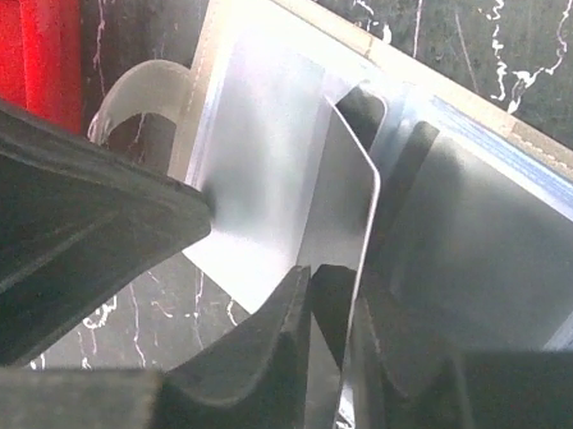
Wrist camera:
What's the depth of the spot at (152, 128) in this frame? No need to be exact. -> 8 in
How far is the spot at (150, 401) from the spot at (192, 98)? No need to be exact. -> 7 in
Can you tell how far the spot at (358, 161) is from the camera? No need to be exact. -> 6 in
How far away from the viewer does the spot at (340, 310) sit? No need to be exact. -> 5 in
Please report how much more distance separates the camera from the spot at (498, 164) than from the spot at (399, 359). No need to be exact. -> 2 in
